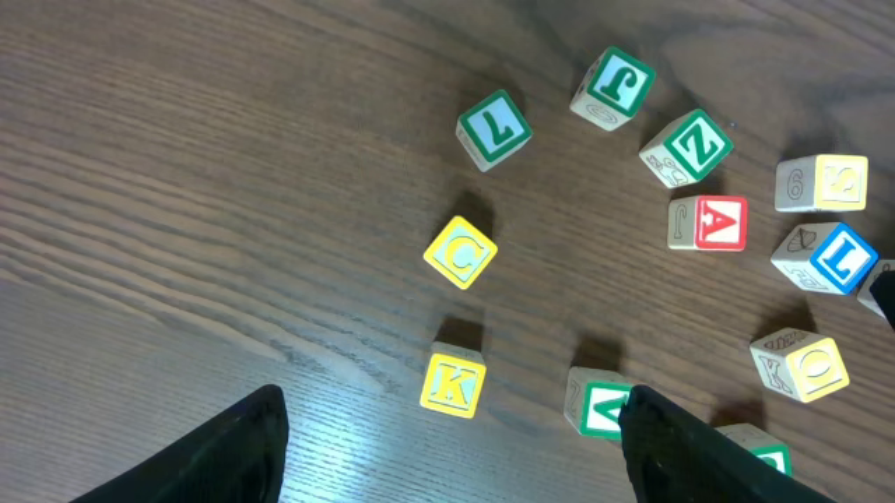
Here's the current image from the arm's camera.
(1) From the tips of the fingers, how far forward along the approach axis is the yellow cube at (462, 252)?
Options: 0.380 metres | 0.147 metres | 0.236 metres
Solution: 0.147 metres
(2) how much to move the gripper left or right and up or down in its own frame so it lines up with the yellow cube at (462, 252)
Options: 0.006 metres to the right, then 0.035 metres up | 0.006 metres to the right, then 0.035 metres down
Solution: 0.006 metres to the right, then 0.035 metres down
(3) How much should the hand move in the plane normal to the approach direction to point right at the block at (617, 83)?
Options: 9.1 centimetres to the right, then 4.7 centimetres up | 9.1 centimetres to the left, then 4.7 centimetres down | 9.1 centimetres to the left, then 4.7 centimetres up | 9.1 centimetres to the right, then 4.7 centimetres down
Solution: 9.1 centimetres to the right, then 4.7 centimetres up
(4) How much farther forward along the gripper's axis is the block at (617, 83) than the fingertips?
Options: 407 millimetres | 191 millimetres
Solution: 191 millimetres
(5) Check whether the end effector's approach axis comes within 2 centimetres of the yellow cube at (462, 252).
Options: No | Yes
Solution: No
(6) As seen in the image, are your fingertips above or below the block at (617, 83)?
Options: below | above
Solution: below
